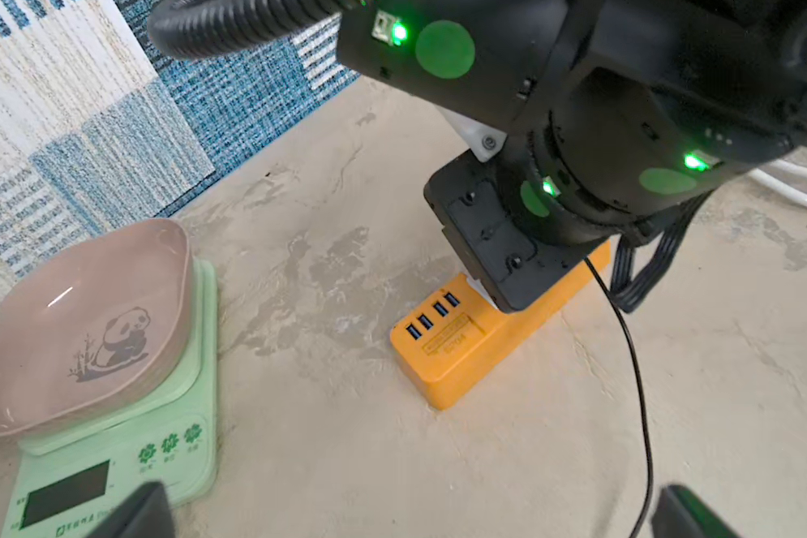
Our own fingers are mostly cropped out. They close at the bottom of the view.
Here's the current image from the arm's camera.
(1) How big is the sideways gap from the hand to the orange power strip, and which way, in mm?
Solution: Right 20 millimetres.
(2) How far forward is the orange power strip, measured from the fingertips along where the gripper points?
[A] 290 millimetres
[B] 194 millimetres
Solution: [B]
